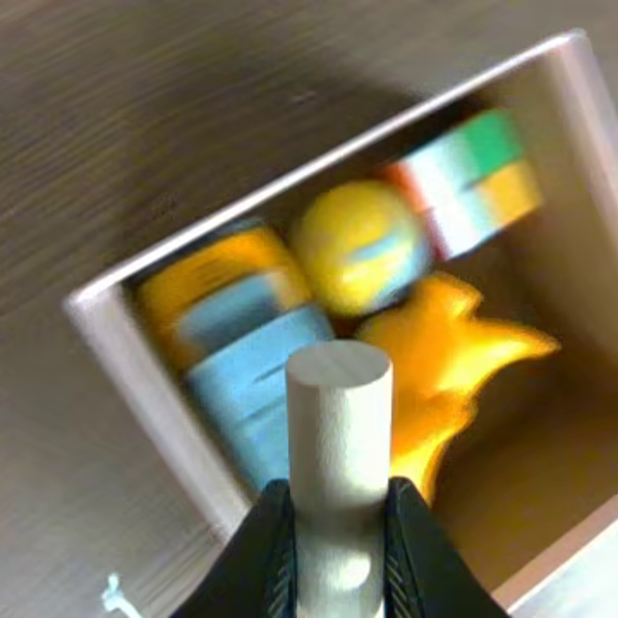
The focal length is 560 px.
> Estimate the yellow toy at (361,239)'s real width, not how big it looks in the image. Use millimeters.
Around 53 mm, I'd say.
> the multicoloured two-by-two puzzle cube at (464,179), width
Use millimeters.
I'd estimate 56 mm.
> I want to know how far the multicoloured two-by-two puzzle cube at (464,179) is from the yellow toy at (361,239). Use millimeters.
approx 56 mm
